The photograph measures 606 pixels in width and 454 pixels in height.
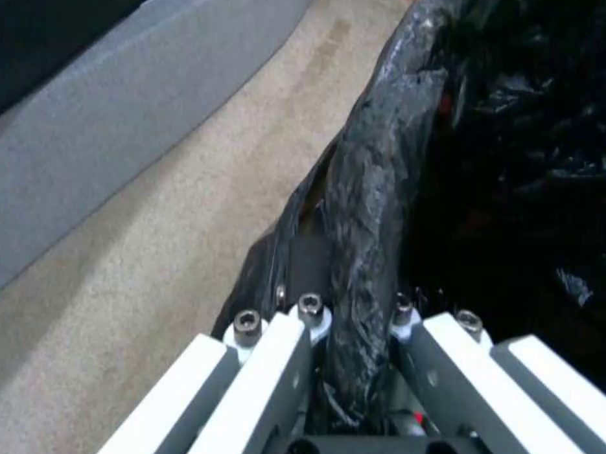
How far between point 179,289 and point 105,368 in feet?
0.39

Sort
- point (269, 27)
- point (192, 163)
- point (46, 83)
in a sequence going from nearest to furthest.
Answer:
point (46, 83) → point (192, 163) → point (269, 27)

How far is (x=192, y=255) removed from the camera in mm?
501

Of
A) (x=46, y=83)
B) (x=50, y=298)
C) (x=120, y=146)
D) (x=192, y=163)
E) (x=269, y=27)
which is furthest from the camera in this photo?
(x=269, y=27)

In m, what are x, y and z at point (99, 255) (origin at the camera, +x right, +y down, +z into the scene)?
(-0.311, 0.033, 0.483)

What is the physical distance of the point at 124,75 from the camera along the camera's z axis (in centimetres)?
45.3

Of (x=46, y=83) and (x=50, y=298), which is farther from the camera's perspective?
(x=50, y=298)

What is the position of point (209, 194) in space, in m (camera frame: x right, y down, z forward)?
(-0.164, -0.042, 0.555)

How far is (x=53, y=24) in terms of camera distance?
35.4 centimetres

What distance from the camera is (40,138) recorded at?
0.40 m

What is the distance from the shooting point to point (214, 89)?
0.62m

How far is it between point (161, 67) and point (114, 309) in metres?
0.28

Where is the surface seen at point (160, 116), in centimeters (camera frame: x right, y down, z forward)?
(-24.1, -14.1, 53.6)

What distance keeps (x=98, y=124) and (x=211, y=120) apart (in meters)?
0.22

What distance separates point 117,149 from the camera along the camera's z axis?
0.49m

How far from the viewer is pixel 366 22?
2.826 ft

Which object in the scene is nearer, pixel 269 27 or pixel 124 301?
pixel 124 301

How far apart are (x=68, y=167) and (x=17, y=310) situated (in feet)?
0.54

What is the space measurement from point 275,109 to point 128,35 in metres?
0.29

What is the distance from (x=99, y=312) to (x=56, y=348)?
58mm

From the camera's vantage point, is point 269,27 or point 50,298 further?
point 269,27

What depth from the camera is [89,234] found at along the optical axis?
49.7 cm

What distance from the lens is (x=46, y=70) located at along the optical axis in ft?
1.21
